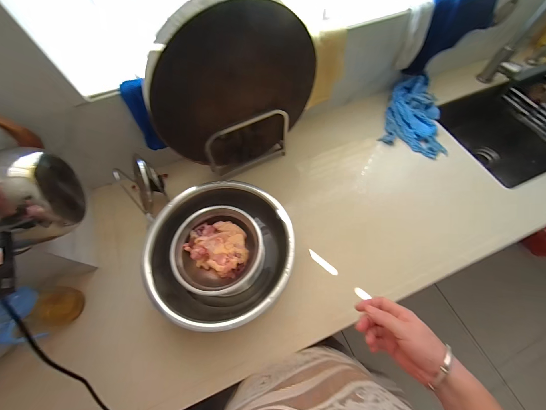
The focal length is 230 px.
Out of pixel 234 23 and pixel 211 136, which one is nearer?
pixel 234 23

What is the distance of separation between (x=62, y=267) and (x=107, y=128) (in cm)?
34.9

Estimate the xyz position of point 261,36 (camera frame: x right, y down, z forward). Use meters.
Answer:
(-0.020, -0.294, 0.403)

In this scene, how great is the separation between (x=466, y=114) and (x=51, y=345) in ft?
5.102

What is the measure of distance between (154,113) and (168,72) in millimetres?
82

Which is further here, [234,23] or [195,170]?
[195,170]

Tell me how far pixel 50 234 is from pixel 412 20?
928 mm

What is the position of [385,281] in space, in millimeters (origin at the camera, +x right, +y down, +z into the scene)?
(289, 195, 593)

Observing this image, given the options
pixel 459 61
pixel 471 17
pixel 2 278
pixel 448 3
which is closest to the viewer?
pixel 2 278

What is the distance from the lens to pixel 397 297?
1.748 feet

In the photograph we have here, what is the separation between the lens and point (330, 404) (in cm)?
23.9

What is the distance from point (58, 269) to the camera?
1.744 ft

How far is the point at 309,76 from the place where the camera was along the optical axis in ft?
1.695

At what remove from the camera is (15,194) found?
1.104 feet

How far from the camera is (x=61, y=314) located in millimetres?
487

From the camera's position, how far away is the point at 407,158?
69.3cm

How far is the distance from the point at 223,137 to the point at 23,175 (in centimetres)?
34.2

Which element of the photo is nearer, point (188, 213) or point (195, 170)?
point (188, 213)

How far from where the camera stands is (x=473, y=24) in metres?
0.697

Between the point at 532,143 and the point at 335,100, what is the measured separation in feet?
2.777

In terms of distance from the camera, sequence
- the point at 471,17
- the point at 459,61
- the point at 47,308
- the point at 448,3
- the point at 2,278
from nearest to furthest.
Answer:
the point at 2,278 → the point at 47,308 → the point at 448,3 → the point at 471,17 → the point at 459,61

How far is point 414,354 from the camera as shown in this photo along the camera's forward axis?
11.70 inches

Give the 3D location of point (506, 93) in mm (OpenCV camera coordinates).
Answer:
(896, -430, 885)
